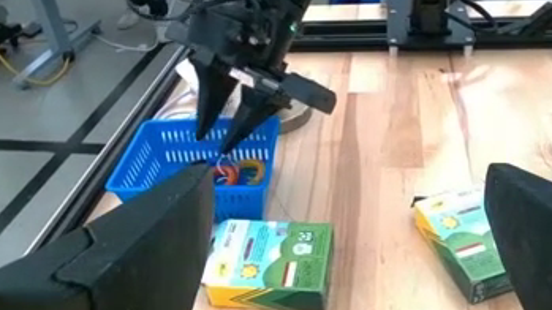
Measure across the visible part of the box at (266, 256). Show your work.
True size: about 7.2 cm
Endpoints: (264, 307), (269, 222)
Size in the image = sqrt((269 - 264)^2 + (307 - 222)^2) = 85 px
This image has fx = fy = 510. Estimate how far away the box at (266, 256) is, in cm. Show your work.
Distance from the camera = focal length * true size / size in the image = 510 * 7.2 / 85 = 43.2 cm
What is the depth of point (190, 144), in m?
0.565
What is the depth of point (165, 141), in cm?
56.6
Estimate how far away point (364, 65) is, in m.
0.739
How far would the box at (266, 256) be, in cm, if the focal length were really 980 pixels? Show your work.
Distance from the camera = focal length * true size / size in the image = 980 * 7.2 / 85 = 83.0 cm
